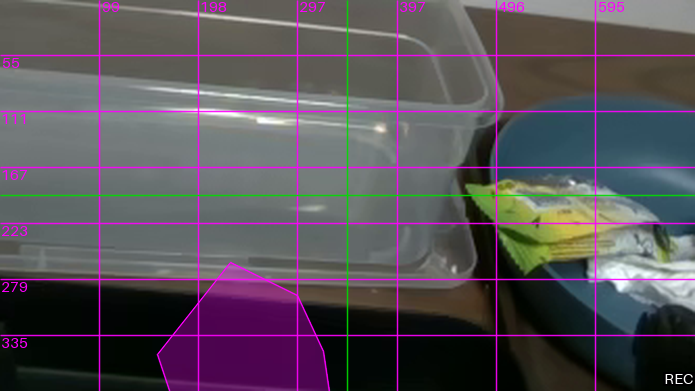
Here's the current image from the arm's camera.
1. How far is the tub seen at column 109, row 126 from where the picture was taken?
11 inches
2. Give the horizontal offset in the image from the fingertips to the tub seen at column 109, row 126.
left: 3 inches
